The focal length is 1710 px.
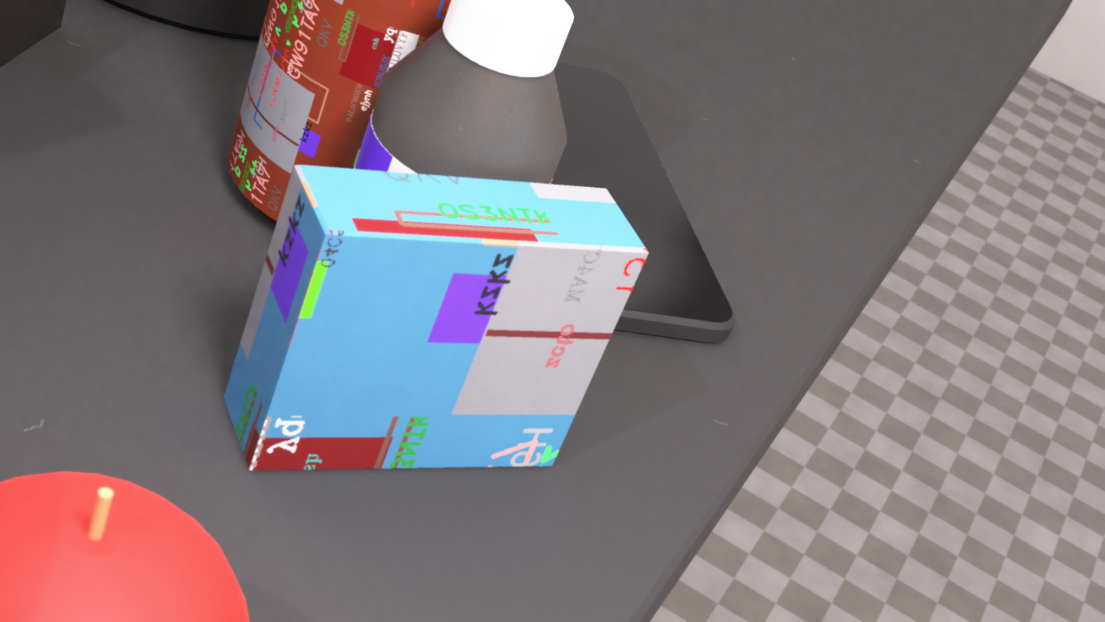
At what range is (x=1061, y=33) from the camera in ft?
10.89

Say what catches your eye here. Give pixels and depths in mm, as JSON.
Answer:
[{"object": "box", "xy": [427, 320], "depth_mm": 403}]

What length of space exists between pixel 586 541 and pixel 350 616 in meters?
0.07

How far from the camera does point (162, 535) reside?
0.30 m

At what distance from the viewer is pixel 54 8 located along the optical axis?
0.54 metres

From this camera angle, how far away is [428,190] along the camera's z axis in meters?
0.40

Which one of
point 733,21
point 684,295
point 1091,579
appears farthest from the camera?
point 1091,579

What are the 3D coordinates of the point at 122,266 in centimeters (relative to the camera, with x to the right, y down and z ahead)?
(-11.6, -1.2, 46.1)

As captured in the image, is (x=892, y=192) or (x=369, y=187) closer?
(x=369, y=187)

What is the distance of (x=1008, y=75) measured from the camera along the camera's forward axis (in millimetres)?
807

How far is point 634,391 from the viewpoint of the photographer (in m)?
0.50

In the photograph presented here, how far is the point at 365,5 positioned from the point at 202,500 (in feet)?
0.46

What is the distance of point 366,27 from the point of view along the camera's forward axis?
0.46m

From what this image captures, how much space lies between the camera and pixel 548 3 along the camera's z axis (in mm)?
428

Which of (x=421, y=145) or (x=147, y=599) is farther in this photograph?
(x=421, y=145)

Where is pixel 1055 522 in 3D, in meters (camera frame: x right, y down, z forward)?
(0.618, 0.260, 2.106)

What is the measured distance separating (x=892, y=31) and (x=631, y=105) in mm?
225

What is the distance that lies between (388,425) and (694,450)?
0.10 m
